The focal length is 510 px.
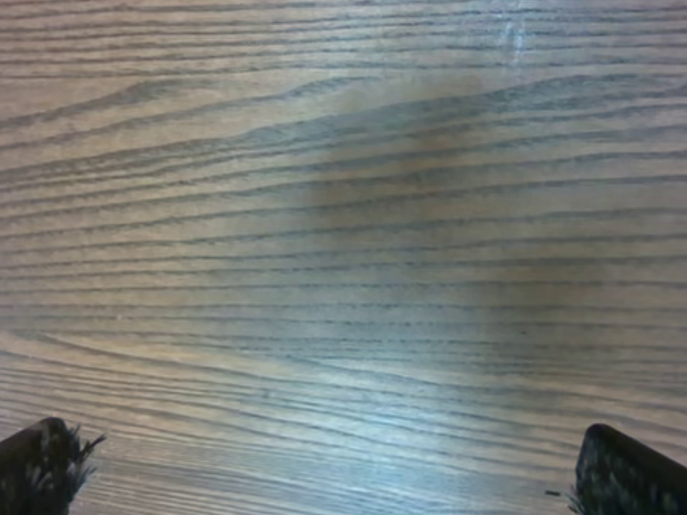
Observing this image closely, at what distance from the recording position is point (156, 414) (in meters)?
0.254

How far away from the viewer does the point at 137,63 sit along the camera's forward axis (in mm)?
199

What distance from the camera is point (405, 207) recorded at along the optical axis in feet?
0.653

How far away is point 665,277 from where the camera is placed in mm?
191

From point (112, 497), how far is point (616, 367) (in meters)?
0.267

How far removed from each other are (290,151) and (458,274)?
8.3 cm

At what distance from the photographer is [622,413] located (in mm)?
211

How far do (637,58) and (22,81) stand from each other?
237 mm

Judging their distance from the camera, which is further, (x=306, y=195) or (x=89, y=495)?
(x=89, y=495)

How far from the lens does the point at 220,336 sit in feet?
0.763

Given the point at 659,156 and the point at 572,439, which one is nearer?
the point at 659,156

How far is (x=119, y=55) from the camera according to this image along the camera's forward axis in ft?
0.653

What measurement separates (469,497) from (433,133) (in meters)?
0.169

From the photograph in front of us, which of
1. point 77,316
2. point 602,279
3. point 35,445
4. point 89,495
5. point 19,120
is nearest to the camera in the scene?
point 35,445

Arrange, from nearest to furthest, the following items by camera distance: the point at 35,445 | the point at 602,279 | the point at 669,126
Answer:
the point at 35,445 → the point at 669,126 → the point at 602,279

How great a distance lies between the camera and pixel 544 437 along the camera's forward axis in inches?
8.68

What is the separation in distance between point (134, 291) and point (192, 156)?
0.237 ft

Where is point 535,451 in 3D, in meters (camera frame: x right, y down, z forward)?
(0.085, 0.086, 0.223)

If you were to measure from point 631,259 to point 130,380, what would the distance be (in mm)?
231

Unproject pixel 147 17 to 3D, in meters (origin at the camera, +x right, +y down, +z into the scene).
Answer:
(-0.075, -0.092, 0.192)

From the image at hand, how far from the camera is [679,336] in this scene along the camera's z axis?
197 mm

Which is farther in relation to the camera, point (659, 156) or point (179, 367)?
point (179, 367)

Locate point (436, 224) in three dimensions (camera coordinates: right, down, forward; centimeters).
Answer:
(3.6, -1.3, 19.9)
